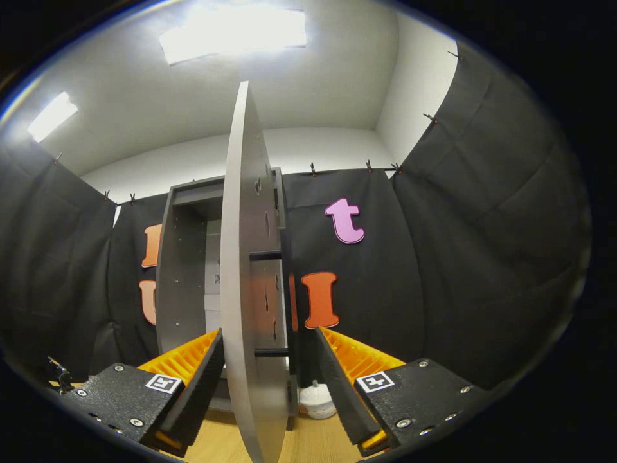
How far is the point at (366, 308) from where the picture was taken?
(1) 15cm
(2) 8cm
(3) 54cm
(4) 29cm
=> 3
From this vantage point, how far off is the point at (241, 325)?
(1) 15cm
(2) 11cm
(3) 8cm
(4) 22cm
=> 2
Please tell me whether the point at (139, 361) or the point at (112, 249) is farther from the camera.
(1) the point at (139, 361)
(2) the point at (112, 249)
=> 2
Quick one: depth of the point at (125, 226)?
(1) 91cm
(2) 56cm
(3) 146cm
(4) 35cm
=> 2
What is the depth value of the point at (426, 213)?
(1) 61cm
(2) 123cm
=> 1
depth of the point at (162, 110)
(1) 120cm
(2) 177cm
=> 1
